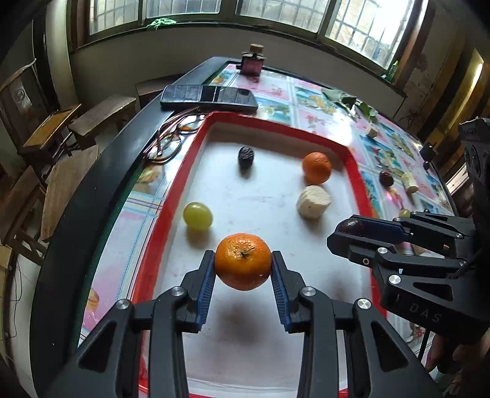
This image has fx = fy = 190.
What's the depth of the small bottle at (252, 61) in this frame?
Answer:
Roughly 14.6 in from the viewpoint.
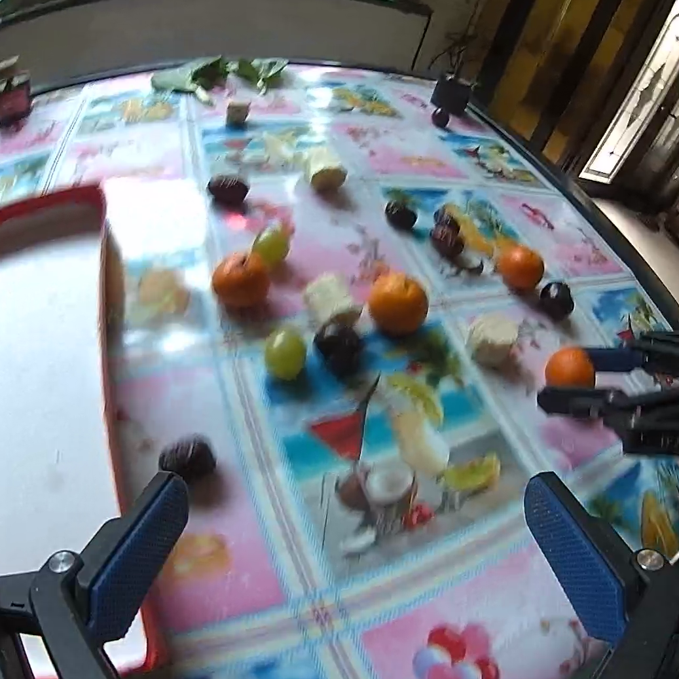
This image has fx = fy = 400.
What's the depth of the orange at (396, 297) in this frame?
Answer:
Roughly 8.9 in from the viewpoint.
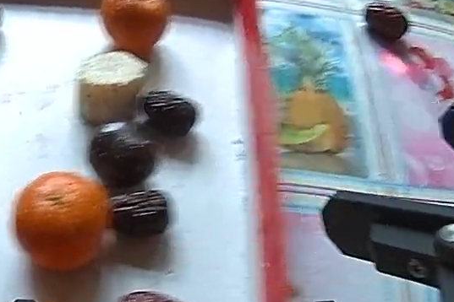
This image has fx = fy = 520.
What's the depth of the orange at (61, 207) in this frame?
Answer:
Roughly 6.8 in from the viewpoint.
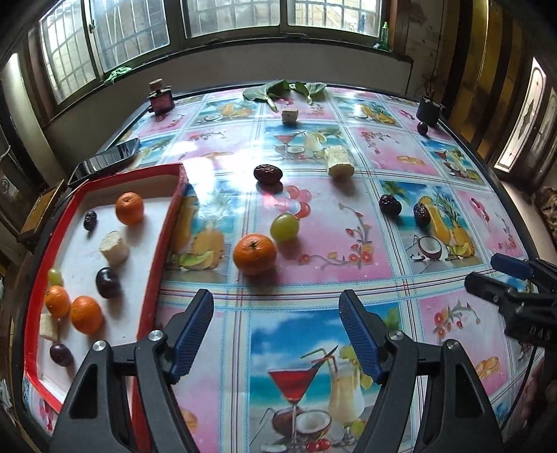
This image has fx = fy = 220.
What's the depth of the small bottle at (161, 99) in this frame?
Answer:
Roughly 14.9 in from the viewpoint.
